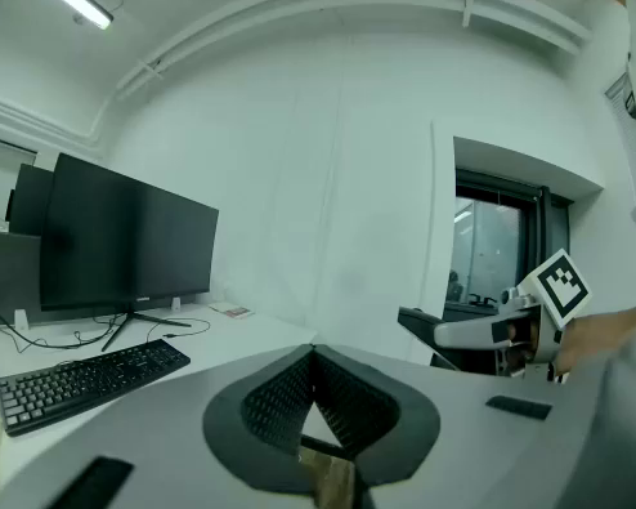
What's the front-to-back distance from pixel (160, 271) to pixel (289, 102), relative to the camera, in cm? 52cm
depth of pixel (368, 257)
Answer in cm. 84cm
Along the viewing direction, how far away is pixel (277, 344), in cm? 66cm
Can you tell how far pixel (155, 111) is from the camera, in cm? 155cm
